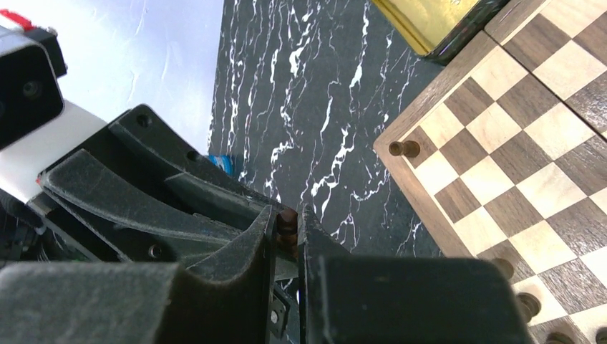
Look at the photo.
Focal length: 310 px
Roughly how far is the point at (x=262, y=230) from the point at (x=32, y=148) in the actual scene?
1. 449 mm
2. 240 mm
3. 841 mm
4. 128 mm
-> 4
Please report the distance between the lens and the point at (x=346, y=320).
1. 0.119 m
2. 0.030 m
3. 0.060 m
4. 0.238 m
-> 2
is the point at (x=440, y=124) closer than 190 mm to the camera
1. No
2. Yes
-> 1
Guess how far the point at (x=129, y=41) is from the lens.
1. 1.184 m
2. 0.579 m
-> 2
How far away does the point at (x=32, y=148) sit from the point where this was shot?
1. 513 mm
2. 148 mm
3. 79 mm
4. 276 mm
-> 2
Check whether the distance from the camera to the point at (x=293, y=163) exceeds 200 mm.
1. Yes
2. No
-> 1
